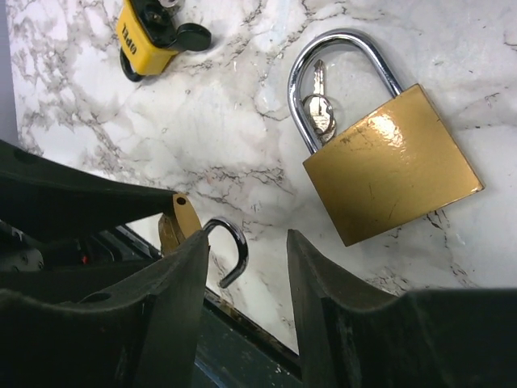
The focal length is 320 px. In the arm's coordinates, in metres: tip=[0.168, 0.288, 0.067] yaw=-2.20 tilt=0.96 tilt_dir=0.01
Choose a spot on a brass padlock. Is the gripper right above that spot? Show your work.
Brass padlock: pixel (396, 167)
Where the gripper would land: (309, 217)
Offset right in the picture ≈ 0.054 m
Offset up in the picture ≈ 0.033 m
Picture right, in the arm's axes = (cos(yaw), sin(yaw)) = (cos(-2.20), sin(-2.20)) = (-0.589, -0.808)
Picture up, in the arm's axes = (-sin(yaw), cos(yaw)) = (0.808, -0.589)
Move = offset right × picture right + offset up × picture up = 0.054 × (-0.589, -0.808) + 0.033 × (0.808, -0.589) = (-0.005, -0.063) m
Goal = tip + move = (0.168, 0.288) + (-0.005, -0.063) = (0.163, 0.225) m
Length of the move = √((-0.005)² + (-0.063)²) = 0.063 m
Lined up (within 0.02 m)? 0.063 ≥ 0.02, so no
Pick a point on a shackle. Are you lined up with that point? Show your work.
Shackle: pixel (356, 38)
Where the gripper would land: (309, 217)
Offset right in the picture ≈ 0.028 m
Offset up in the picture ≈ 0.094 m
Picture right, in the arm's axes = (cos(yaw), sin(yaw)) = (cos(-2.20), sin(-2.20)) = (-0.589, -0.808)
Picture up, in the arm's axes = (-sin(yaw), cos(yaw)) = (0.808, -0.589)
Move = offset right × picture right + offset up × picture up = 0.028 × (-0.589, -0.808) + 0.094 × (0.808, -0.589) = (0.059, -0.078) m
Goal = tip + move = (0.168, 0.288) + (0.059, -0.078) = (0.227, 0.210) m
Length of the move = √(0.059² + (-0.078)²) = 0.098 m
Lined up (within 0.02 m)? 0.098 ≥ 0.02, so no
